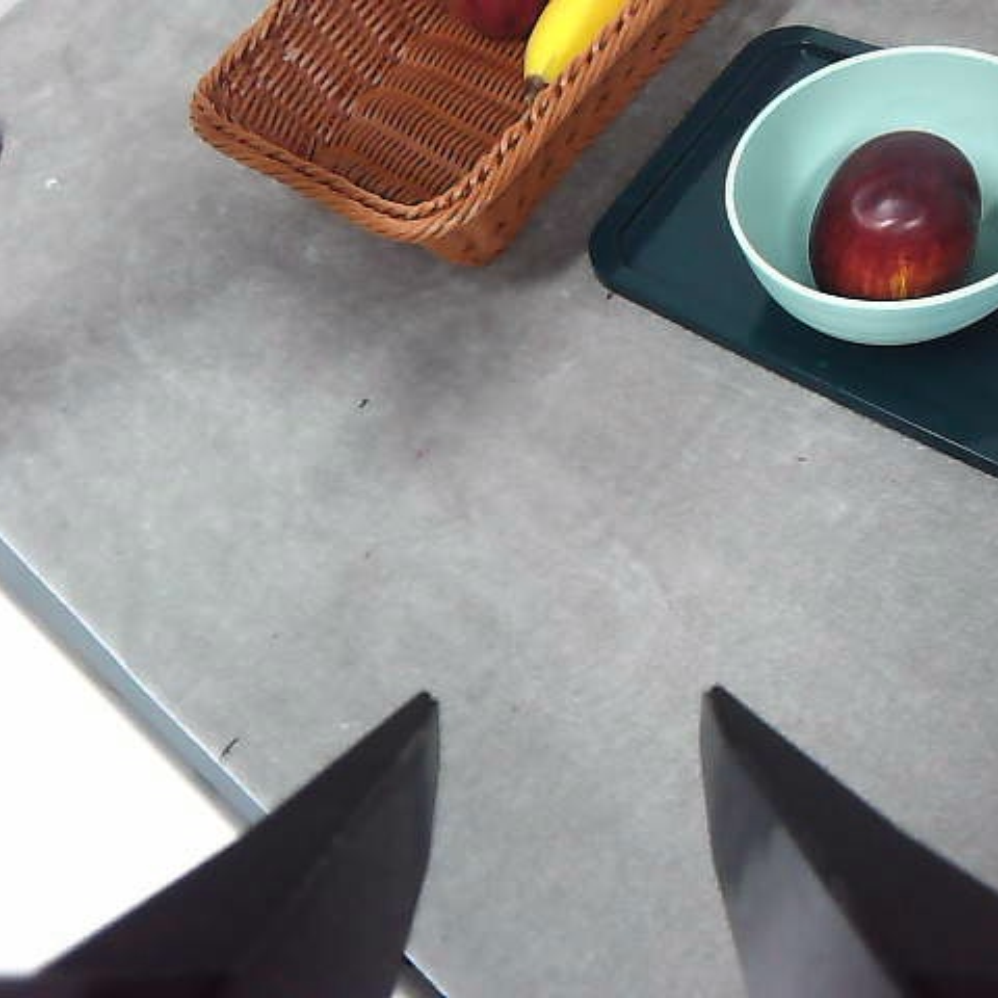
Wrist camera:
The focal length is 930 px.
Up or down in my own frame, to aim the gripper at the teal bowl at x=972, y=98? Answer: Up.
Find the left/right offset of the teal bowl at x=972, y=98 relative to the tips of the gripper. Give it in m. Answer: Right by 0.152 meters.
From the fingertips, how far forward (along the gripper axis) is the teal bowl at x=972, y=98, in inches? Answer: 11.0 inches.
